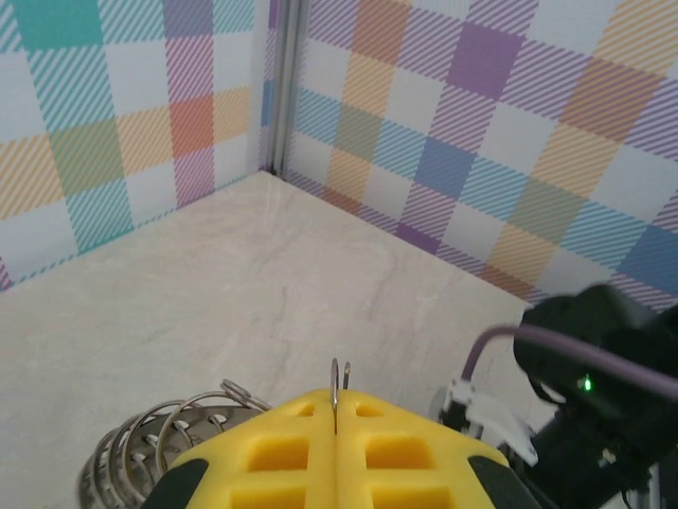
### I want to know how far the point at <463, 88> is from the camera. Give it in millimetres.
Approx. 640 millimetres

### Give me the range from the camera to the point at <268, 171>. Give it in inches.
Approx. 35.1 inches

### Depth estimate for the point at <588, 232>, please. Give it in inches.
Approx. 24.9 inches

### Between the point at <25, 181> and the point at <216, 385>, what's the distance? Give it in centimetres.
Approx. 32.8 centimetres

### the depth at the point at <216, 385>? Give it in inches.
Approx. 17.7 inches

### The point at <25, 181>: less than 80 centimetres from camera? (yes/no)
Yes

